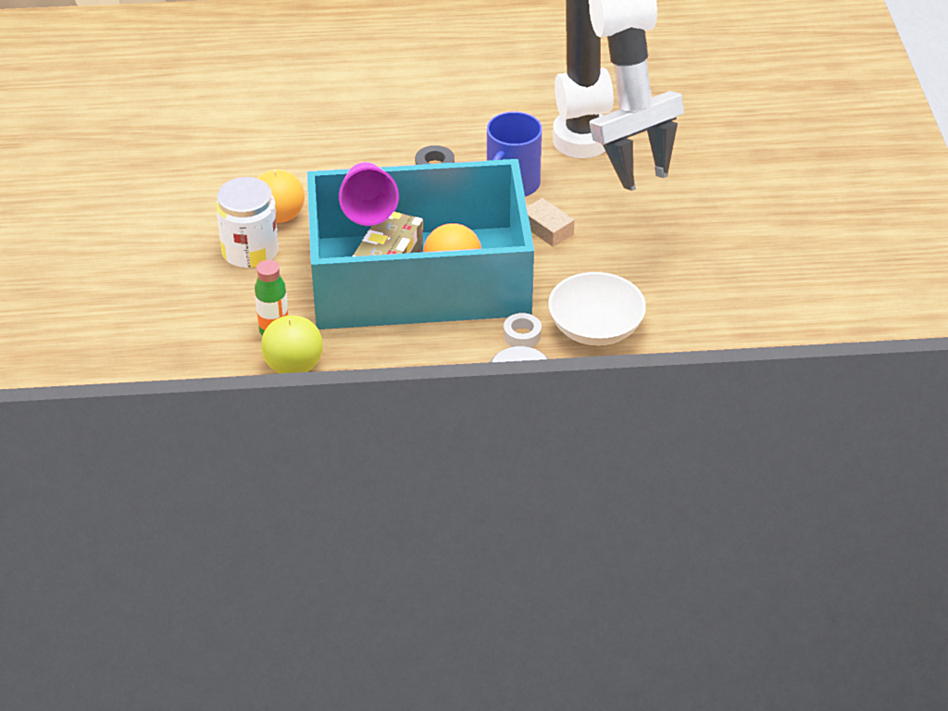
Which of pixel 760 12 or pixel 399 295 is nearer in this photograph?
pixel 399 295

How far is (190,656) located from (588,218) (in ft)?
2.89

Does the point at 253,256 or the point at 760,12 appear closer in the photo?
the point at 253,256

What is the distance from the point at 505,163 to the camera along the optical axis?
2631 mm

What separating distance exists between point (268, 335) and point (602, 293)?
473mm

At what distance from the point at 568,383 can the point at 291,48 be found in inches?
47.45

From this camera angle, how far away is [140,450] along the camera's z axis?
2.06 metres

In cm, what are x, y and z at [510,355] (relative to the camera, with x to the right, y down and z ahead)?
(4.9, -0.1, 247.3)

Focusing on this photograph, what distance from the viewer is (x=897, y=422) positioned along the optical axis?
6.973ft

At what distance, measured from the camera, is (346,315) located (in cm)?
254.5

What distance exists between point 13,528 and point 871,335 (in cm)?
117.7

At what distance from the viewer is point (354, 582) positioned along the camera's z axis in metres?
2.25

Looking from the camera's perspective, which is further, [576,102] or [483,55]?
[483,55]

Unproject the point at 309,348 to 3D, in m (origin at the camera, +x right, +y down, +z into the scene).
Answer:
(-0.217, -0.009, 2.451)

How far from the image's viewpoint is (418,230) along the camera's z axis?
2.62 m

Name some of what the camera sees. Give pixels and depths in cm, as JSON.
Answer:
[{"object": "box", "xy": [549, 222], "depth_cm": 267.9}, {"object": "bottle", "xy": [269, 294], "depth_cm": 249.0}]

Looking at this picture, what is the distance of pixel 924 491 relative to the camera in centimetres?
221.4

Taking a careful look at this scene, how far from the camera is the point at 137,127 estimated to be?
9.475 feet
